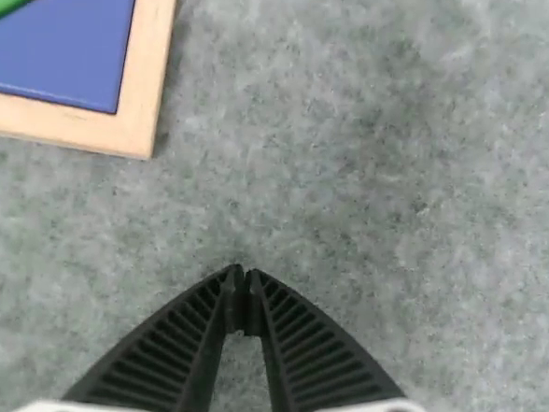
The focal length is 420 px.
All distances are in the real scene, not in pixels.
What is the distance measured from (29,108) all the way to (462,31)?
142mm

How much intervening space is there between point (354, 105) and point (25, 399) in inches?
5.18

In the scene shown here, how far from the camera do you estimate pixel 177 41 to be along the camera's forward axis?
0.417ft

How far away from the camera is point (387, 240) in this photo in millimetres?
145

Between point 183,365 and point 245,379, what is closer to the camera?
point 183,365

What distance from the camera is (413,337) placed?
147mm

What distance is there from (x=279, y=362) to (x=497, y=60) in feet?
0.442

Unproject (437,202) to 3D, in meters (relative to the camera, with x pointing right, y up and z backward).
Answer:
(0.057, 0.001, -0.150)

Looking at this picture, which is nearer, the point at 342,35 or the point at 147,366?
the point at 147,366

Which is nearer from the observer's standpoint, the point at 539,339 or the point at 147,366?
the point at 147,366

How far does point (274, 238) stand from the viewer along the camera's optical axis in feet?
0.440

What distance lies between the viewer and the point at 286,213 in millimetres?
135

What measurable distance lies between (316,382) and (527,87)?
0.453 ft

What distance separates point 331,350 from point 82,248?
74mm

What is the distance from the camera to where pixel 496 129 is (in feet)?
0.514

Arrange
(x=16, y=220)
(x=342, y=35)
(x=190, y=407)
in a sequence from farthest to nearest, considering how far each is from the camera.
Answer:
(x=342, y=35) > (x=16, y=220) > (x=190, y=407)

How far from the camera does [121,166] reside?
4.82 inches

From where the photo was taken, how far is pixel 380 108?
14.4 cm

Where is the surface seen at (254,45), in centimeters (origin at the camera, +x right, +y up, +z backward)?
(-0.6, 5.0, -13.3)

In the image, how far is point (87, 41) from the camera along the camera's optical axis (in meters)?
0.114

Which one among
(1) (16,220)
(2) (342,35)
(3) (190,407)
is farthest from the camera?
(2) (342,35)

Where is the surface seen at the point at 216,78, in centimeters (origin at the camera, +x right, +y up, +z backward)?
(-1.8, 3.9, -13.0)
